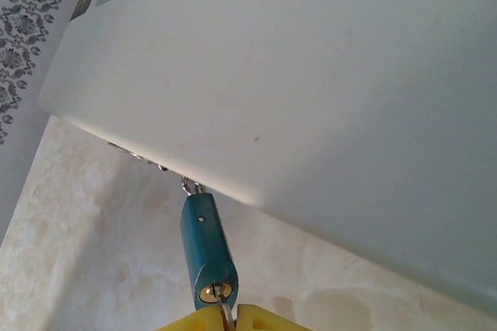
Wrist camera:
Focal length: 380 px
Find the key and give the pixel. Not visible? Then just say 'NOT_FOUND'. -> 224,307
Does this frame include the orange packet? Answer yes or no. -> no
